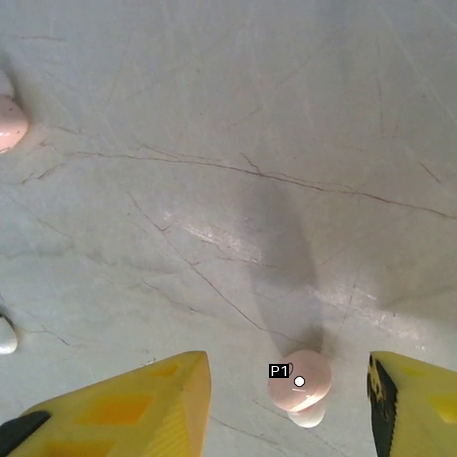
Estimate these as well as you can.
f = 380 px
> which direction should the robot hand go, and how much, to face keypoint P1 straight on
right: 0.4 centimetres, down: 2.0 centimetres
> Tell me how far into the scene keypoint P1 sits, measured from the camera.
11.5 centimetres
